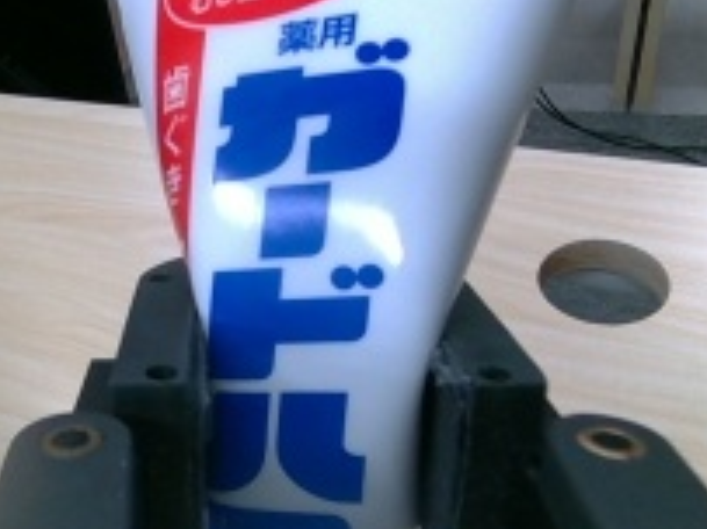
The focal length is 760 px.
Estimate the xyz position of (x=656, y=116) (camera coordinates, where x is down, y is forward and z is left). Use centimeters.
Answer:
(-26.9, 148.2, -54.0)

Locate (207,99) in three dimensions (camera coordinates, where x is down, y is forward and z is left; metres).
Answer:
(-0.016, 0.073, 0.014)

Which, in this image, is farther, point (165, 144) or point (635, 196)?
point (635, 196)

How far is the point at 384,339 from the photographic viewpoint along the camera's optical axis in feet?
0.241

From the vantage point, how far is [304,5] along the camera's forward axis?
0.232 feet

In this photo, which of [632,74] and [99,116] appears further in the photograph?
[632,74]

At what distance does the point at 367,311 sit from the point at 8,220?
0.395 metres

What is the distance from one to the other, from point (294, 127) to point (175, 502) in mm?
37

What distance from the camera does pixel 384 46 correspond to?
0.229ft

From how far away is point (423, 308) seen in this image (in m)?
0.074

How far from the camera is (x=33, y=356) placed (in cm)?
33.3

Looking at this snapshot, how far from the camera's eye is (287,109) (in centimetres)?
7.1

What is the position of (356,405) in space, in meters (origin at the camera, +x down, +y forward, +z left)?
(0.014, 0.076, 0.000)

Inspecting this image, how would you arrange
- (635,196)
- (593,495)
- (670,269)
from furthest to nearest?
(635,196), (670,269), (593,495)

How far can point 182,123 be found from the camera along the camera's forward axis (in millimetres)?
74

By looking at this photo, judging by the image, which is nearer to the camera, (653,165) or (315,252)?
(315,252)

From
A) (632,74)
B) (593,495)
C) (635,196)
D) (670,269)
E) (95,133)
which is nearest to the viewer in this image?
(593,495)

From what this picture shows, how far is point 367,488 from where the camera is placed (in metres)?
0.078

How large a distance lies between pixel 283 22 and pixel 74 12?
1.405 m

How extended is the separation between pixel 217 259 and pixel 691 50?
1.469 meters

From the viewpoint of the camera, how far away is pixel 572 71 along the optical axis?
1465mm
